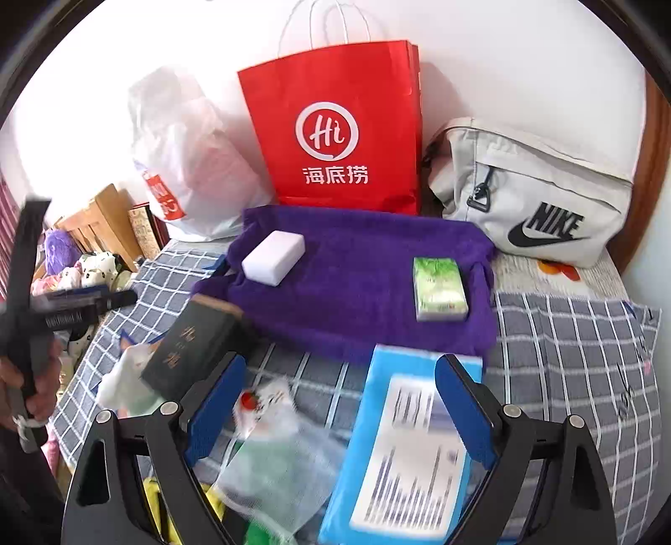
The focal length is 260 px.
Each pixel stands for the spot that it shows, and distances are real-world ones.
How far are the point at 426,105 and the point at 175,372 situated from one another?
48.2cm

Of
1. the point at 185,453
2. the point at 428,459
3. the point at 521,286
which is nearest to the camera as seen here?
the point at 185,453

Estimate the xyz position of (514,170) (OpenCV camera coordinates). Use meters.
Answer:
(0.216, -0.143, 0.245)

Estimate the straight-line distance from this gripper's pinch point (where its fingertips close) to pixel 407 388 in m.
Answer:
0.071

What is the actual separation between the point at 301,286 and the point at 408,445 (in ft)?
0.747

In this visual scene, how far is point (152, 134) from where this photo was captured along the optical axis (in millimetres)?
250

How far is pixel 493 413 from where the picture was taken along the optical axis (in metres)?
0.065

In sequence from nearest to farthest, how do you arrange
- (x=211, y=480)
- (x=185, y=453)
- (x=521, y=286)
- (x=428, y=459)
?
(x=185, y=453)
(x=428, y=459)
(x=211, y=480)
(x=521, y=286)

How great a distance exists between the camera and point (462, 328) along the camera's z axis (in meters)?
0.241

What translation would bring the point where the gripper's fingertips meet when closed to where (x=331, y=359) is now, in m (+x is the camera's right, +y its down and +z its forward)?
(-0.010, 0.039, 0.126)

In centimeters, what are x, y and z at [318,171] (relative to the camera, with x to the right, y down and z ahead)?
(-3.3, -16.2, 34.2)

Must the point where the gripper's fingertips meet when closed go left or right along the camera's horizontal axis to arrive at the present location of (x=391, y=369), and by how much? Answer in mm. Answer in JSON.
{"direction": "right", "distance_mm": 36}

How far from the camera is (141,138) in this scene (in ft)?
0.821

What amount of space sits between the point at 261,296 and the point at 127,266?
39.38 inches

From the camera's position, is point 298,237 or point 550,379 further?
point 298,237

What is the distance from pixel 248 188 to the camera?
0.387 metres

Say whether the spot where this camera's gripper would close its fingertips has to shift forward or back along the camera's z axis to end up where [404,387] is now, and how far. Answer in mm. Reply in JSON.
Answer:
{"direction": "forward", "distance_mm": 41}

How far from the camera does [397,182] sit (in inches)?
12.69

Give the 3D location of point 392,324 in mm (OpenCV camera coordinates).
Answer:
(55, 41, 267)

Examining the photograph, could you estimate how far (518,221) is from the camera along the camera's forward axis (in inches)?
10.78

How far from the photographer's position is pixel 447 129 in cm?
27.8

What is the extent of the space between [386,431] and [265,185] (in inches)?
16.27

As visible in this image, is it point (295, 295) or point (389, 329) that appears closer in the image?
point (389, 329)

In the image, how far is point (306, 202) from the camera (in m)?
0.393

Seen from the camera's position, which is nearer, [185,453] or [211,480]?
[185,453]

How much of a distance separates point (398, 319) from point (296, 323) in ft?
0.368

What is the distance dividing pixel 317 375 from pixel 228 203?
0.298 m
